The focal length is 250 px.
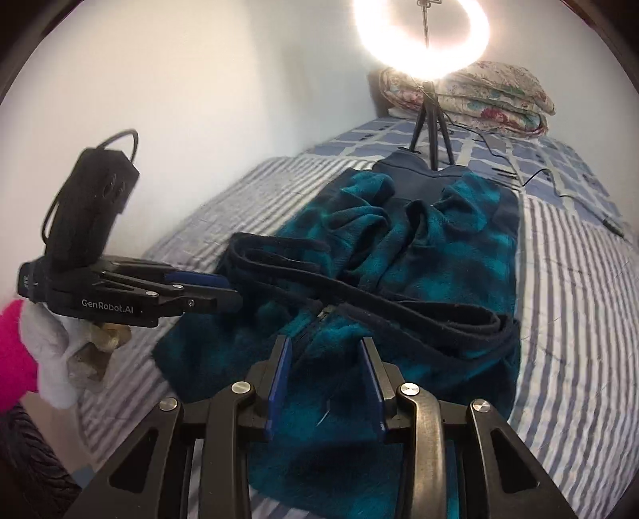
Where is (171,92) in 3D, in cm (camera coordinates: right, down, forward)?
(-28.8, -35.4, 30.7)

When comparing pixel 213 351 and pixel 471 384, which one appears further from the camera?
pixel 213 351

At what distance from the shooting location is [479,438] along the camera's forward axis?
4.7cm

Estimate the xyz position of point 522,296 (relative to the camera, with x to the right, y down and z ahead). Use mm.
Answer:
(211, 22, 192)

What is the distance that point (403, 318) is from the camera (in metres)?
0.137

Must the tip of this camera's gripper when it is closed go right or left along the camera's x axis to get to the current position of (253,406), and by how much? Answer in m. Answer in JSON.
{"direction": "left", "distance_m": 0.023}

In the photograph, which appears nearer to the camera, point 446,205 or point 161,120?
point 446,205

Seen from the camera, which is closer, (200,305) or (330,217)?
(200,305)

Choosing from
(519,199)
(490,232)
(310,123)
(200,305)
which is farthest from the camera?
(310,123)

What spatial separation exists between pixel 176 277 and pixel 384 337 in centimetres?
14.7

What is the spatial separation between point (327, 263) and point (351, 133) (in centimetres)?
69.4

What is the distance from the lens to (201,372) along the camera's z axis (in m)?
0.180

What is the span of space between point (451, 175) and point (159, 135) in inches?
21.12

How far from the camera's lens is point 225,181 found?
506 millimetres

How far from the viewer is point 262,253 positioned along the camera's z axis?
0.719 ft

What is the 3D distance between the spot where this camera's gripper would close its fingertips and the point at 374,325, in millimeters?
31

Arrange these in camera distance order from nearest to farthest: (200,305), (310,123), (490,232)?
1. (200,305)
2. (490,232)
3. (310,123)

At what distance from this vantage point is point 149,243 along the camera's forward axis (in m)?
0.411

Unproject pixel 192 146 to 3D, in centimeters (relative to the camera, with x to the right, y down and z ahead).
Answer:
(-26.5, -26.8, 40.7)

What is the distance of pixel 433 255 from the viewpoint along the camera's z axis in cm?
21.4

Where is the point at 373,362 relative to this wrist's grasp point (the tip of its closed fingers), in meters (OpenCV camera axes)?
(0.020, -0.002, -0.037)

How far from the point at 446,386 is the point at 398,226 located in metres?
0.170

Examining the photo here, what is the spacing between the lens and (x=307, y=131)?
0.638 meters

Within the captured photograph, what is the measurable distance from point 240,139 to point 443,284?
52.7 centimetres

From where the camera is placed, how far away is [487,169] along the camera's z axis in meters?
0.429

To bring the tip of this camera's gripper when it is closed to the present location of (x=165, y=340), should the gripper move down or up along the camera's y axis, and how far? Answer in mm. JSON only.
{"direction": "down", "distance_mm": 32}

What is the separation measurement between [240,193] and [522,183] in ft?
2.013
